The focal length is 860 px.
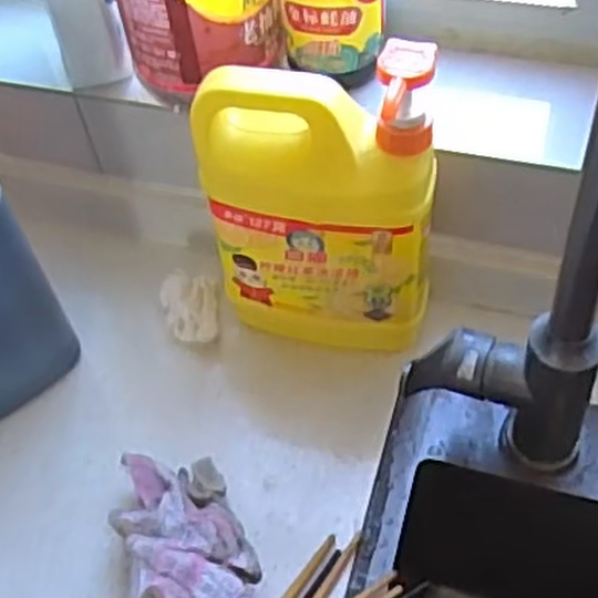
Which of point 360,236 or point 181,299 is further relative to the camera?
point 181,299

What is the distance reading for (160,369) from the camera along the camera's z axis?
0.644 m

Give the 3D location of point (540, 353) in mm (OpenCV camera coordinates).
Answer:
(135, 30, 490)

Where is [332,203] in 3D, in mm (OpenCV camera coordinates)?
(20, -57, 512)

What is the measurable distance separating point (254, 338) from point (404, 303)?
128 millimetres

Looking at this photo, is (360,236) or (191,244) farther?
(191,244)

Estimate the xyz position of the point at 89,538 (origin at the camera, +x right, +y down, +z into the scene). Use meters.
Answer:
(-0.137, 0.155, 0.574)

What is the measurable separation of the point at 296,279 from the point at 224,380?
4.29 inches

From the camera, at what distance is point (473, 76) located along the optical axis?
0.602 m

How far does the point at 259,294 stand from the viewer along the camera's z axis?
608 mm

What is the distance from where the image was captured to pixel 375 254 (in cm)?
53.9

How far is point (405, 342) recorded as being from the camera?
0.627 metres

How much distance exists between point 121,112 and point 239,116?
0.517 feet

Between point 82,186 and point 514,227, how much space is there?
34.7cm

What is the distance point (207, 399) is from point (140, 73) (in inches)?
9.36

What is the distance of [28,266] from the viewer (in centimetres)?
56.7

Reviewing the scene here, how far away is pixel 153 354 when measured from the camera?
2.142 ft

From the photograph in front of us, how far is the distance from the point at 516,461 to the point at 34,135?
44.0 centimetres

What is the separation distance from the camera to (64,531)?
1.893ft

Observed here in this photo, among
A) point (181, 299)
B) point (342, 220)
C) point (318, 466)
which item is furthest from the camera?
point (181, 299)

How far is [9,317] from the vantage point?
56.6 cm

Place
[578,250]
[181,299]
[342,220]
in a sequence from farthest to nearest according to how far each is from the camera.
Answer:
[181,299] → [342,220] → [578,250]

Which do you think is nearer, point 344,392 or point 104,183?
point 344,392
